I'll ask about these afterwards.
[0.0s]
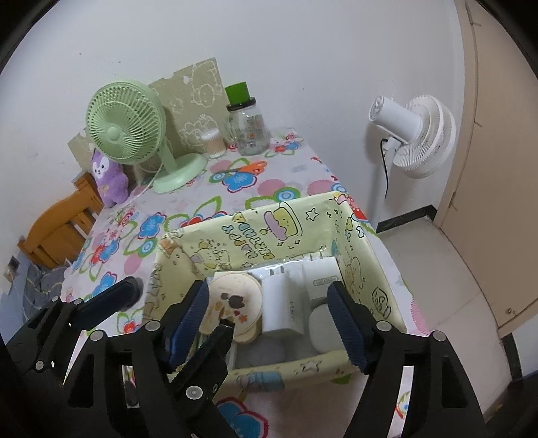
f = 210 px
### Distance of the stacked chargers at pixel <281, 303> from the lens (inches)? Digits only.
7.0

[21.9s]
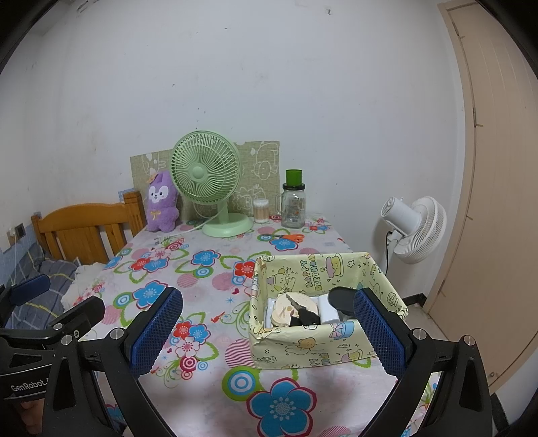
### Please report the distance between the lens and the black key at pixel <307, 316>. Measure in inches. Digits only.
11.2

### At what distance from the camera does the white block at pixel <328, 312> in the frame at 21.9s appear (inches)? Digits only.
10.7

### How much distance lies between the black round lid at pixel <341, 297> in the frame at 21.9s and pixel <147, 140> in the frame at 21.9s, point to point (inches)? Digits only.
32.1

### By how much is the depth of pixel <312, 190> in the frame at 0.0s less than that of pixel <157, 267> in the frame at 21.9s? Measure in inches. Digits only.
4.7

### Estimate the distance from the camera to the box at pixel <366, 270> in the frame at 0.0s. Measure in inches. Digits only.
5.6

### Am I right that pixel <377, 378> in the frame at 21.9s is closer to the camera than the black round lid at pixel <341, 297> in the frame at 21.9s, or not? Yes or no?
yes

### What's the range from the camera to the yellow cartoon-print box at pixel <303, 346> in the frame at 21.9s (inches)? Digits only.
8.1

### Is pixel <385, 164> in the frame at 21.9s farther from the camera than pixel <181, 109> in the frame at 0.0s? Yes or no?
yes

